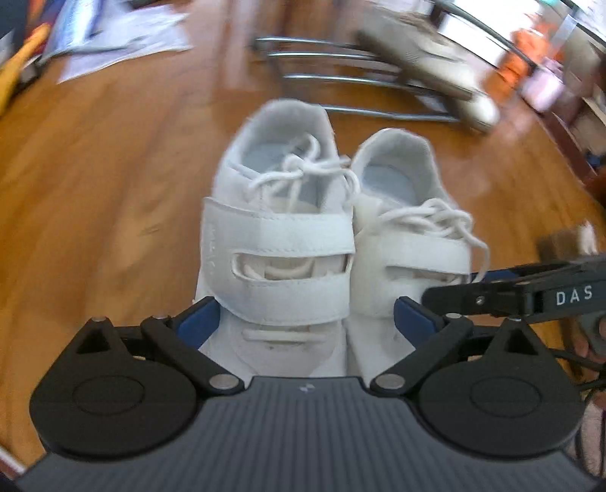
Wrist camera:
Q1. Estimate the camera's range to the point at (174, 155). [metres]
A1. 0.246 m

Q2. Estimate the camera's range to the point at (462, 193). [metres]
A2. 0.329 m

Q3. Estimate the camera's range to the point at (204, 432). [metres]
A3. 0.043 m

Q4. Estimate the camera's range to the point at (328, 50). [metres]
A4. 0.453 m

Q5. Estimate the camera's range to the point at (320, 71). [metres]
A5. 0.395 m

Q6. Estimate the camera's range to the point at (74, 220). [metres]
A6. 0.186 m

